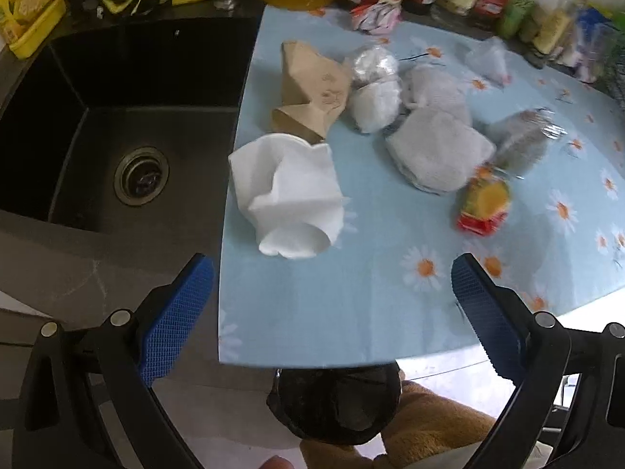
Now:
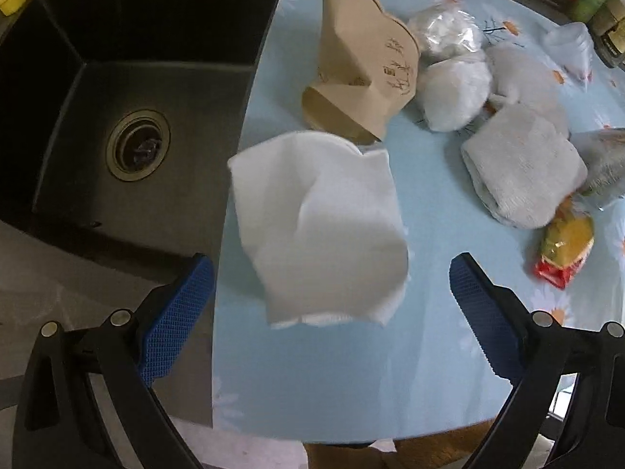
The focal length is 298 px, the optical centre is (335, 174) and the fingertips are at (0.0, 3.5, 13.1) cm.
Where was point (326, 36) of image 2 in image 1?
[284, 76]
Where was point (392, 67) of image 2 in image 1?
[327, 91]
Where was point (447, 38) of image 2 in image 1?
[371, 68]
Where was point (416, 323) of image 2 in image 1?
[366, 263]
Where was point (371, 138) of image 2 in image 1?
[318, 138]
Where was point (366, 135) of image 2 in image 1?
[314, 136]
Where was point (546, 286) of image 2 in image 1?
[474, 238]
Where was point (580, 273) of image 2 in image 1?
[506, 226]
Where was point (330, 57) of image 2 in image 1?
[287, 89]
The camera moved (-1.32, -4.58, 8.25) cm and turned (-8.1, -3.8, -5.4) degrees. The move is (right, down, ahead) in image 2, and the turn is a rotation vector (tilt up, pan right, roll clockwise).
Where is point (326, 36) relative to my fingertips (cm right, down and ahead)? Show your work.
Match in image 1: (284, 76)
Lens distortion: too large to triangulate
Estimated depth ≈ 14.1 cm
Right of the camera ≈ -0.4 cm
Down from the camera ≈ -7.1 cm
From the fingertips = (right, down, depth) - fingertips = (-0.4, -7.1, 14.1) - (0.0, 3.5, 13.1) = (-0.4, -10.6, 1.0) cm
Between the fingers? no
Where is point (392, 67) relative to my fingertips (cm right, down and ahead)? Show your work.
Match in image 1: (327, 91)
Lens distortion: too large to triangulate
Estimated depth ≈ 14.8 cm
Right of the camera ≈ 3.0 cm
Down from the camera ≈ -5.7 cm
From the fingertips = (right, down, depth) - fingertips = (3.0, -5.7, 14.8) - (0.0, 3.5, 13.1) = (3.0, -9.2, 1.7) cm
Between the fingers? no
